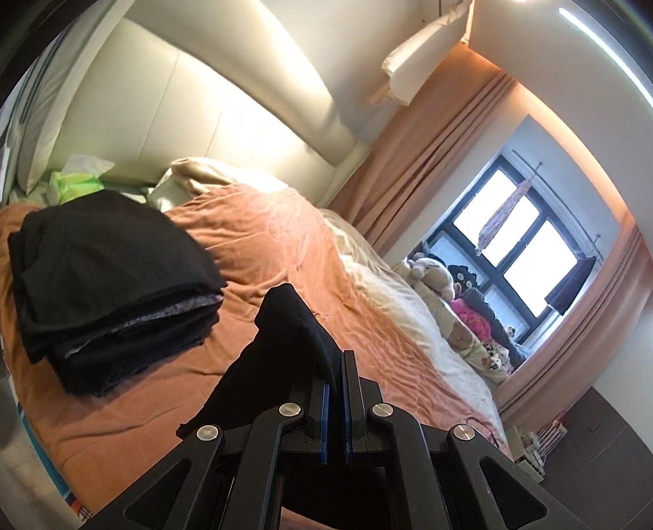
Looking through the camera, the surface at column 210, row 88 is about 569 mm away.
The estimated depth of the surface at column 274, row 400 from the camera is 108 mm.
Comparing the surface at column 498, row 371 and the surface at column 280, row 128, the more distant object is the surface at column 498, row 371.
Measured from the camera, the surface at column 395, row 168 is 1481 mm away.
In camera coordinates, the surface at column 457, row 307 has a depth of 1733 mm.
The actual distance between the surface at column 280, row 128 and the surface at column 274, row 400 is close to 1040 mm.
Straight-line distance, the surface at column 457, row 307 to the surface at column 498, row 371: 569 mm.
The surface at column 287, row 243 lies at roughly 724 mm from the camera.
